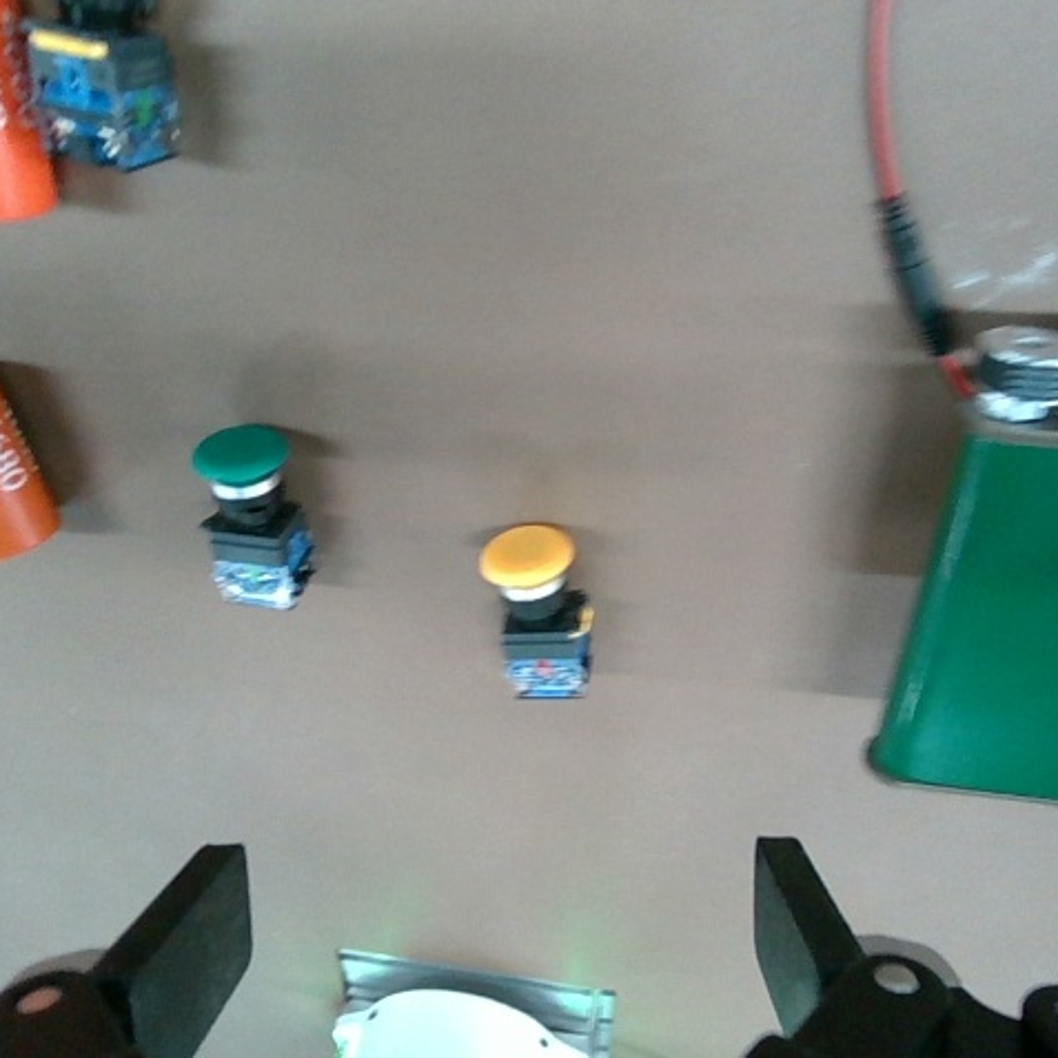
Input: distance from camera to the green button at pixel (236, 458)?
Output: About 13.9 inches.
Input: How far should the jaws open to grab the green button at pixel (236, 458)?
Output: I'd put it at 1.5 inches.
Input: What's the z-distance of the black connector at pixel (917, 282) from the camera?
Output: 11.7 inches.
